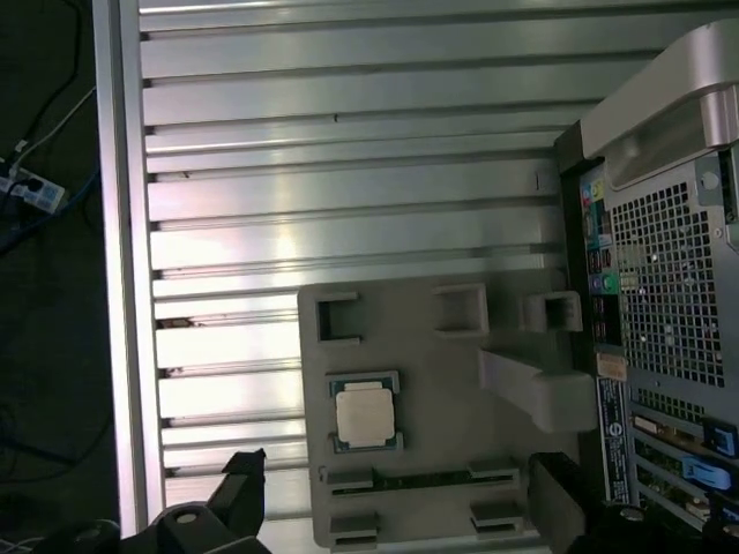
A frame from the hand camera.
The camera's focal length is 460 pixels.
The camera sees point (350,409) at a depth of 34.6 cm.
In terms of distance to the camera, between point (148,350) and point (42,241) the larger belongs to point (42,241).
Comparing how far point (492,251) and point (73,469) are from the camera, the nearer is point (492,251).
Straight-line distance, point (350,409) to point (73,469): 118.8 cm.
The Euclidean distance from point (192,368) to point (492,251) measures 26.2 cm.
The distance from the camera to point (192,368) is 36.8 cm.
